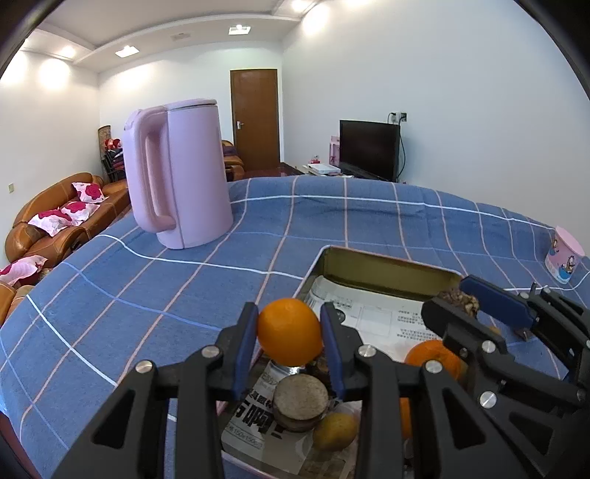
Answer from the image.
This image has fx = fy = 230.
- Could you estimate how far pixel (145, 327) is from the camera?
[A] 18.0cm
[B] 8.6cm
[C] 37.7cm
[D] 4.1cm
- A
- what is distance between pixel (327, 326) and pixel (145, 327)
[A] 43.9cm
[B] 28.3cm
[C] 18.3cm
- C
- How far apart are pixel (163, 219) and pixel (411, 202) in real space, point to point?
[A] 73.0cm
[B] 38.2cm
[C] 139.6cm
- B
- Which is the closer of the two, pixel (237, 191) or pixel (364, 296)?
[A] pixel (364, 296)
[B] pixel (237, 191)
- A
- Quick one: depth of pixel (163, 219)?
[A] 26.3cm
[B] 14.9cm
- A
